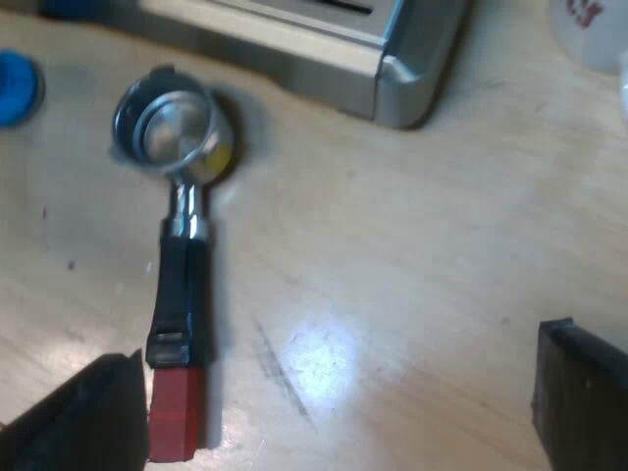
**Given the dark handle, is the espresso machine near (334, 44) left or right of it in the image?**
Right.

**In the image, going from the dark handle to the espresso machine near (334, 44), is the direction up or down?**
Up.

**in this photo, which way does the espresso machine near (334, 44) have to slide to end up at the metal basket near (175, 133): right or left?**
Left.

**Pretend the robot grabs the blue tamper and brings it to the dark handle. Does the gripper carry it left or right in the frame?**
Right.

